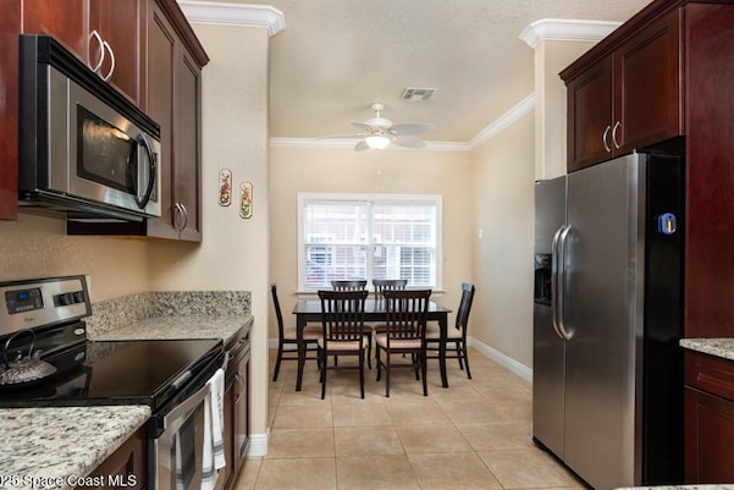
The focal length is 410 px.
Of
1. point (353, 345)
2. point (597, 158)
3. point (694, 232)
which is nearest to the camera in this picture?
point (694, 232)

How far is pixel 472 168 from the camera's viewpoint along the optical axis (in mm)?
5564

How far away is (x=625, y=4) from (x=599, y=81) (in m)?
0.56

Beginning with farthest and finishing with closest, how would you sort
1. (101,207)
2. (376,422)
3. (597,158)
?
(376,422) > (597,158) > (101,207)

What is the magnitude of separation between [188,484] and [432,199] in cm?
467

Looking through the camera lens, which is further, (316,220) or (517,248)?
(316,220)

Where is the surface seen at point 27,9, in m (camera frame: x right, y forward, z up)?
(-0.85, 1.00, 0.59)

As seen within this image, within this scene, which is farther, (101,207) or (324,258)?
(324,258)

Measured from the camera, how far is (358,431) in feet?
9.60

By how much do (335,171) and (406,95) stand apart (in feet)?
5.89

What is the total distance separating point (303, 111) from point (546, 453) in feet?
12.2

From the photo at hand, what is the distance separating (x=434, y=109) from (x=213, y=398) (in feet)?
11.9

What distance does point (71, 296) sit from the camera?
167 cm

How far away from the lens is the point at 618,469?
6.40ft

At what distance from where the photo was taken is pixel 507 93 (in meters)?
3.85

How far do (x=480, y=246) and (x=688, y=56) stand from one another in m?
3.54

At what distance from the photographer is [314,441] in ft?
9.07

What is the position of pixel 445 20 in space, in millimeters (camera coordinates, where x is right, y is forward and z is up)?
(502, 2611, 1445)

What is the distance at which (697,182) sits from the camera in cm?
186

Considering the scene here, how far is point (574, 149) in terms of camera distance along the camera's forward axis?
2.63 metres

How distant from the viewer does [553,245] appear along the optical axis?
2339 millimetres

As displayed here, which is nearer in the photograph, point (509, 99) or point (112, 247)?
point (112, 247)

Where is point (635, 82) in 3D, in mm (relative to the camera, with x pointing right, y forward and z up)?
(1395, 2119, 844)
